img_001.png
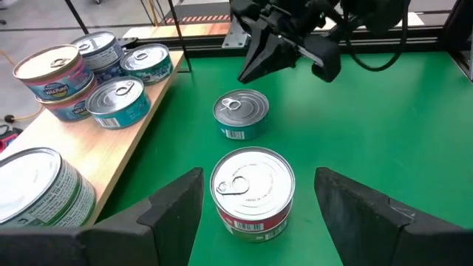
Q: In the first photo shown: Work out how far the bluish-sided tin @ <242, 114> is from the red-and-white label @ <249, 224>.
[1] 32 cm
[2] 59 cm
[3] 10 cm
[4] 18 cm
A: [4]
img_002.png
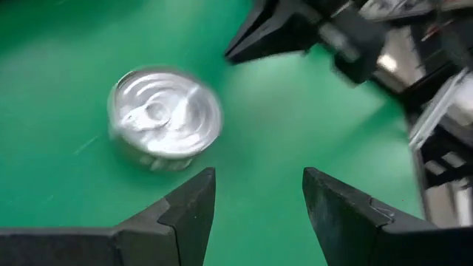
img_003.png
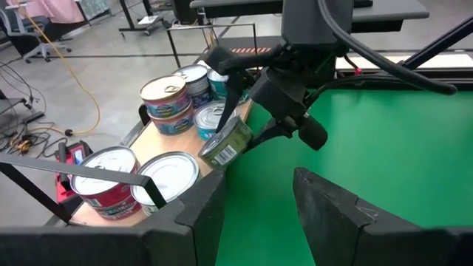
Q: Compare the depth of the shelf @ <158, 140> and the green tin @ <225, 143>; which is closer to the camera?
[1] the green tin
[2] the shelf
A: [1]
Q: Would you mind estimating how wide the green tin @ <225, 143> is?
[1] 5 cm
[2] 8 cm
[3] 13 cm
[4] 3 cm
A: [1]
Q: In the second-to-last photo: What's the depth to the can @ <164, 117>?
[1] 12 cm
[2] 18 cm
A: [2]
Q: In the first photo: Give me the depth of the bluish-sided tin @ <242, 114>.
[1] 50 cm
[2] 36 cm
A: [2]
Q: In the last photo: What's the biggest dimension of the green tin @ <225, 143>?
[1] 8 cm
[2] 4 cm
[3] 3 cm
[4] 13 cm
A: [1]
